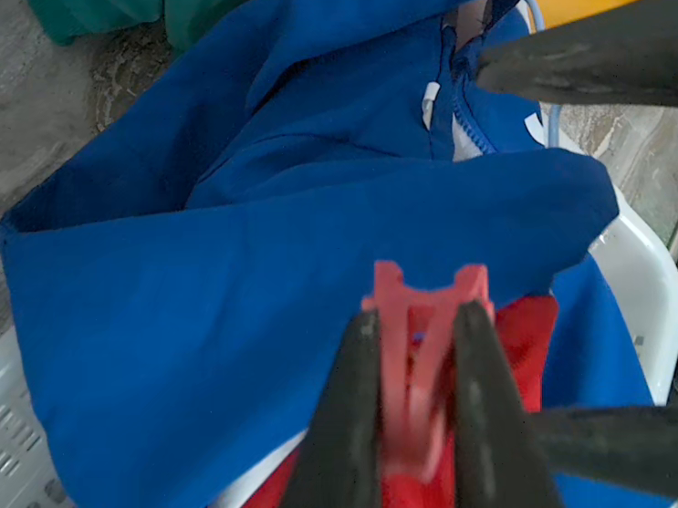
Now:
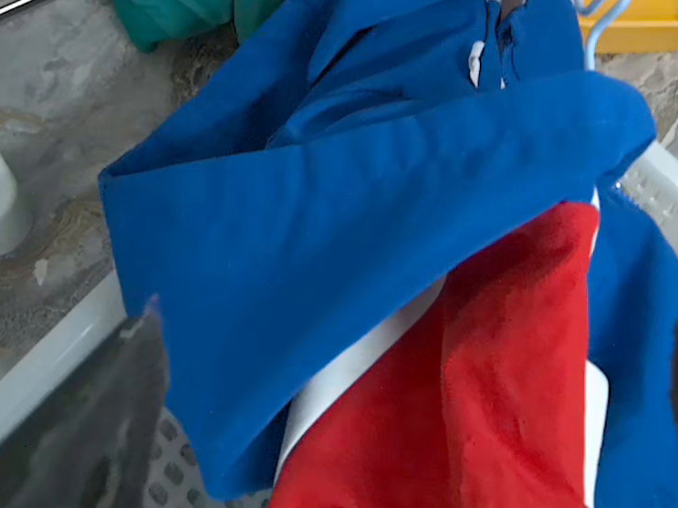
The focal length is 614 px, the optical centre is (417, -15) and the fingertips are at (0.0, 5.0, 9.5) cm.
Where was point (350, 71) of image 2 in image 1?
[292, 108]
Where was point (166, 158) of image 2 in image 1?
[78, 208]
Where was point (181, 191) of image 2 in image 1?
[94, 254]
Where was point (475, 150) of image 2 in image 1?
[430, 233]
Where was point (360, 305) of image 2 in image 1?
[292, 403]
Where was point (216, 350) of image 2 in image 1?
[132, 442]
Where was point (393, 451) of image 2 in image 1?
out of view
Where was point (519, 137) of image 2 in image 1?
[482, 222]
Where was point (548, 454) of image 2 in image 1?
out of view
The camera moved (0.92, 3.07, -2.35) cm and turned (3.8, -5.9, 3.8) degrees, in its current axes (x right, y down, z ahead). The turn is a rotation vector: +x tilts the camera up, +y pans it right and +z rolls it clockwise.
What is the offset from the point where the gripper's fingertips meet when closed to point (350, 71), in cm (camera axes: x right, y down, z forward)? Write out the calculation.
Same point in image 1: (292, 108)
Lens distortion: small
With the camera's turn undone = (292, 108) rotated by (-3.8, 5.9, -3.8) degrees = (365, 155)
Shift in y = 155 - 71 = 84 px
Pixels from centre = 155 - (-15) = 170 px
Depth = (focal length * move down - pixels from centre * move ahead) / shift = (614 * 3.07 - 170 * (-2.35)) / 84 = (1884.98 - (-399.5)) / 84 = 2284.48 / 84 = 27.2 cm
Right of the camera ≈ -2.9 cm
Down from the camera ≈ 3.5 cm
From the fingertips = (right, down, depth) - fingertips = (-2.9, 3.5, 27.2) - (0.0, 5.0, 9.5) = (-2.9, -1.5, 17.7) cm
Between the fingers? no
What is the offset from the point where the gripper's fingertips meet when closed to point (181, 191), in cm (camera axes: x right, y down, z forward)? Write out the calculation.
Same point in image 1: (94, 254)
Lens distortion: small
With the camera's turn undone = (94, 254) rotated by (-3.8, 5.9, -3.8) degrees = (181, 309)
Shift in y = 309 - 191 = 118 px
Pixels from centre = 309 - (-15) = 324 px
Depth = (focal length * move down - pixels from centre * move ahead) / shift = (614 * 3.07 - 324 * (-2.35)) / 118 = (1884.98 - (-761.4)) / 118 = 2646.38 / 118 = 22.4 cm
Right of the camera ≈ -8.6 cm
Down from the camera ≈ 7.0 cm
From the fingertips = (right, down, depth) - fingertips = (-8.6, 7.0, 22.4) - (0.0, 5.0, 9.5) = (-8.6, 2.0, 12.9) cm
Between the fingers? no
